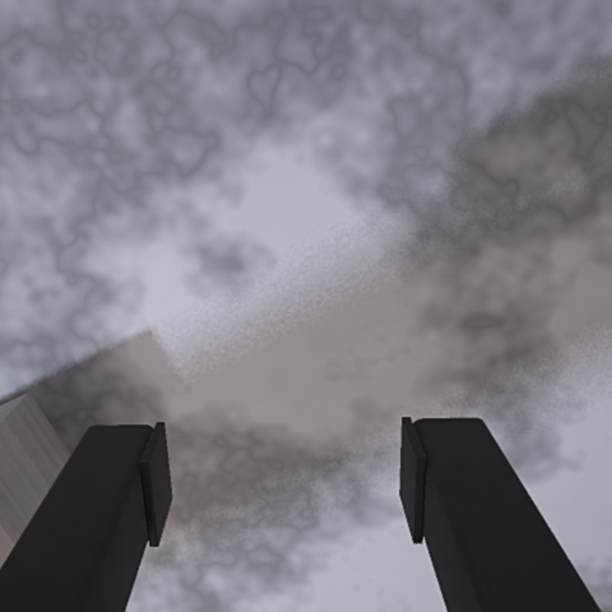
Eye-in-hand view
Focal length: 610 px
Is the spot at (611, 301) located on the left relative to the gripper in this image? Yes or no?
no
Is the gripper to the left of the spot at (93, 344) in the image? Yes or no?
no
For the spot at (611, 301), give the up-or-down offset from the gripper's boresight in the wrist image.
In the gripper frame, the vertical correction needed to align with the spot at (611, 301) is 0.4 cm up.
If the hand keeps moving straight where it points, how far until the fingertips are level with the spot at (611, 301)?
For the fingertips to be even with the spot at (611, 301), the arm must advance 8.9 cm.
